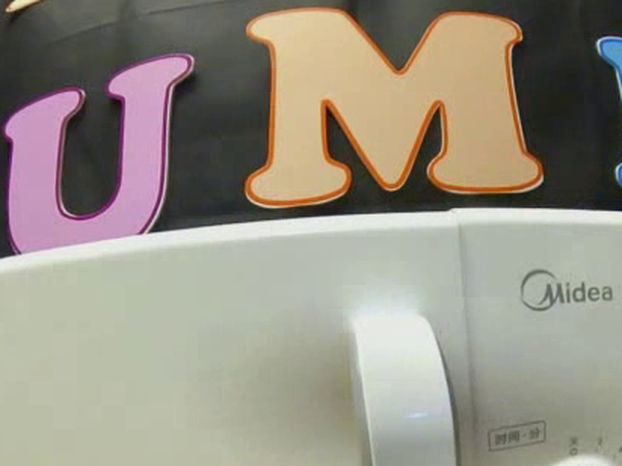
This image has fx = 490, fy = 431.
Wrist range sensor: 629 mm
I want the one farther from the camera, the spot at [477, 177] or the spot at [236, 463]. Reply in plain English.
The spot at [477, 177] is further.
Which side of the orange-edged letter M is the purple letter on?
On its left.
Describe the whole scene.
The upper part of a white Midea appliance with a curved handle fills the lower part of the view. Behind it is a dark surface with large colorful letters, including a purple U and a pale orange M, and part of a blue shape at the right edge.
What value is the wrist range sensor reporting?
The wrist range sensor is reporting 629 mm.
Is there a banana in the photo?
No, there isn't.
